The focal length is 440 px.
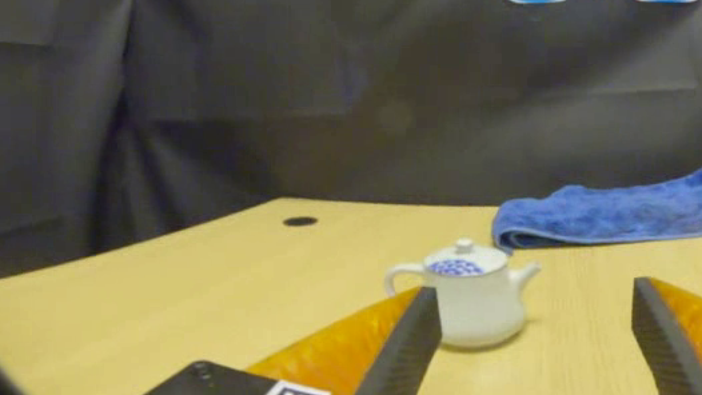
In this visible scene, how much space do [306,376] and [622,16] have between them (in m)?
0.761

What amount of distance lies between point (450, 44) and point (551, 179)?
1.081 ft

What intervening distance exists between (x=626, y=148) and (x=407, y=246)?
44.8cm

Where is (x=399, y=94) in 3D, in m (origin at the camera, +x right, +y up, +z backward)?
(0.084, 0.207, -0.750)

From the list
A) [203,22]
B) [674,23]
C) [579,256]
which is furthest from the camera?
[203,22]

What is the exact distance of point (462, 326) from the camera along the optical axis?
0.276 m

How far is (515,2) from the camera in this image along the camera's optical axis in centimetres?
62.0

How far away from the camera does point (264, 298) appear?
424 mm

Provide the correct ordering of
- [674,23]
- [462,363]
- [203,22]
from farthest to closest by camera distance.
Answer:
[203,22] → [674,23] → [462,363]

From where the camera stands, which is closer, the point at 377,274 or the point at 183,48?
the point at 377,274

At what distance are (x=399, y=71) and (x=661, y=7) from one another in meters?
0.493

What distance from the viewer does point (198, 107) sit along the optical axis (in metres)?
0.909

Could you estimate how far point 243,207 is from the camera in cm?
96.1

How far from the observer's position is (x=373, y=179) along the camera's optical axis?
83.0 cm

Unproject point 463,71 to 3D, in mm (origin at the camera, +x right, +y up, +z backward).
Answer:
(189, 246, -696)

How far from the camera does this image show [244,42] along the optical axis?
2.683 ft

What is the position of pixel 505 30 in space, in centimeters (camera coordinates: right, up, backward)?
(25.0, 32.1, -64.4)

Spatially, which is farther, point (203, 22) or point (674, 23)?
point (203, 22)

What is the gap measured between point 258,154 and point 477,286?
70.6 centimetres

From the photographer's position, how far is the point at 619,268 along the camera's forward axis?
366 mm

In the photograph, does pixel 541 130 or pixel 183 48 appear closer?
pixel 541 130

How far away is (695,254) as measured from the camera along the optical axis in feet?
1.126

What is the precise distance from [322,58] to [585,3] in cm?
49.2
